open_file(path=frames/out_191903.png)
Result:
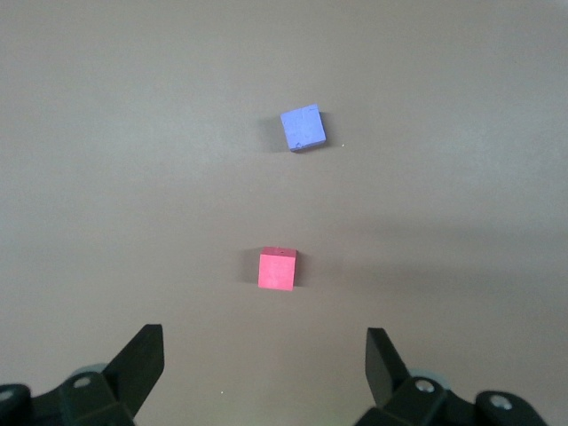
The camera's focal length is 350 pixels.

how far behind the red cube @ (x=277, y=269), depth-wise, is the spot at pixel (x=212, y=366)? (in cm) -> 9.0
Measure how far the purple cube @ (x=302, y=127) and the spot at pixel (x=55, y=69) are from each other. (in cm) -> 46.3
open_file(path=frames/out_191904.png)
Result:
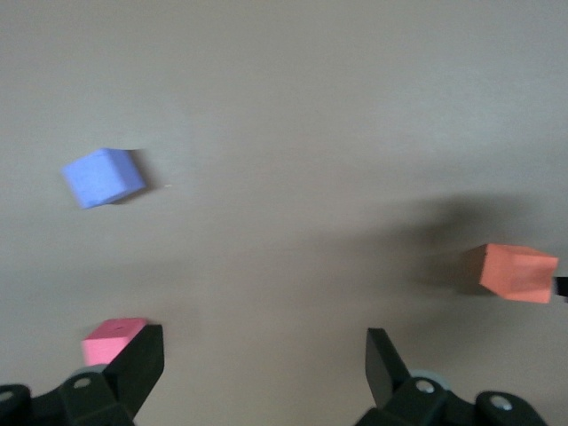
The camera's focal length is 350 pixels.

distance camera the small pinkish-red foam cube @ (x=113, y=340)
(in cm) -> 46.4
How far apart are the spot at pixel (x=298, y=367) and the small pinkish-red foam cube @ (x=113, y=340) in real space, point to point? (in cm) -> 27.1
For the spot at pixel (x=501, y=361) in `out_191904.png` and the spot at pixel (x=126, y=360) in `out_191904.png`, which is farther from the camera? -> spot at pixel (x=501, y=361) in `out_191904.png`
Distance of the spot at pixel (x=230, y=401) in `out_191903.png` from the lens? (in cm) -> 68.1
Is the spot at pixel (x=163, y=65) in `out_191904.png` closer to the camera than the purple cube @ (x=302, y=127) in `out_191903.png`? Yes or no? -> Yes.
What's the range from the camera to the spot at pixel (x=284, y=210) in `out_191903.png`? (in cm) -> 62.8
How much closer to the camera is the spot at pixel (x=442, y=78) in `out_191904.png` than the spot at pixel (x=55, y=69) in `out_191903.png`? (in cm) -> 14.9
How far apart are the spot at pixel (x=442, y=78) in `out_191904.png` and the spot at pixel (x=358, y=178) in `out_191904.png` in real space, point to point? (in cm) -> 17.4
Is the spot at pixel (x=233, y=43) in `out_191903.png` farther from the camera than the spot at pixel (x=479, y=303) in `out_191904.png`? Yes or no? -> Yes.
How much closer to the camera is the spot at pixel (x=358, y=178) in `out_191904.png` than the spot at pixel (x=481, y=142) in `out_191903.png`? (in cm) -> 11.2
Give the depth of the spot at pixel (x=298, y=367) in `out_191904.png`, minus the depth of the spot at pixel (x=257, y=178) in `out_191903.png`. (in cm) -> -8.9
